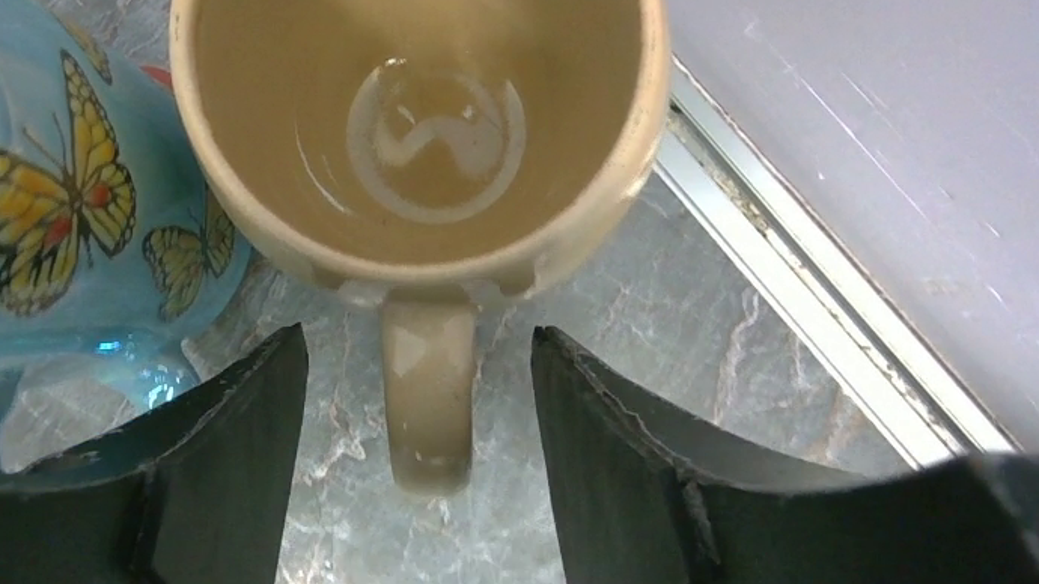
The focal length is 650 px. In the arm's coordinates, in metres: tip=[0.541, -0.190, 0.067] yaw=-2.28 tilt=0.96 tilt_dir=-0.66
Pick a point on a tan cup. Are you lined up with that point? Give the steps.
Tan cup: pixel (420, 51)
Where the gripper would land if lowered straight down: (417, 338)
Offset right in the picture ≈ 0.001 m
Offset up in the picture ≈ 0.073 m
Picture right, in the arm's axes = (cos(yaw), sin(yaw)) = (cos(-2.28), sin(-2.28)) = (-0.651, -0.759)
Picture up, in the arm's axes = (-sin(yaw), cos(yaw)) = (0.759, -0.651)
Move = offset right · picture right + offset up · picture up = 0.001 · (-0.651, -0.759) + 0.073 · (0.759, -0.651) = (0.055, -0.048) m
Goal = tip + move = (0.541, -0.190) + (0.055, -0.048) = (0.596, -0.238) m
Length of the move = √(0.055² + (-0.048)²) = 0.073 m
Lined up (within 0.02 m)? 0.073 ≥ 0.02, so no
